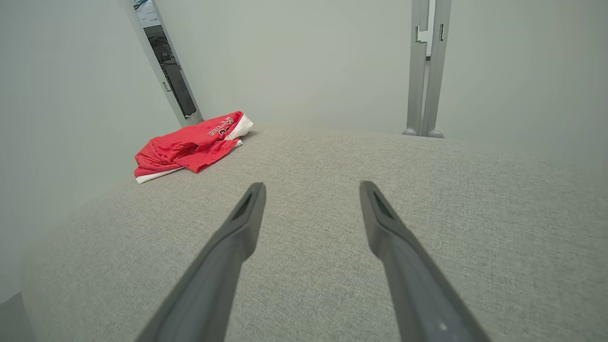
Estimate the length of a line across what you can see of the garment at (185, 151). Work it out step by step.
Actual size ~ 21.6 cm
Edges: (137, 167), (248, 131)
Apparent size = sqrt((248 - 137)**2 + (167 - 131)**2) = 117 px
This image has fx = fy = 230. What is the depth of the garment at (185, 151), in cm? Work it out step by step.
Depth = focal length * actual size / apparent size = 230 * 21.6 / 117 = 42.5 cm
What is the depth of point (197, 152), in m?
0.432
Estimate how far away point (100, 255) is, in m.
0.287
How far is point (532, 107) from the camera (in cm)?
50.9
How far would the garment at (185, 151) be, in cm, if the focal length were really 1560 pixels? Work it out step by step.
Depth = focal length * actual size / apparent size = 1560 * 21.6 / 117 = 288.0 cm
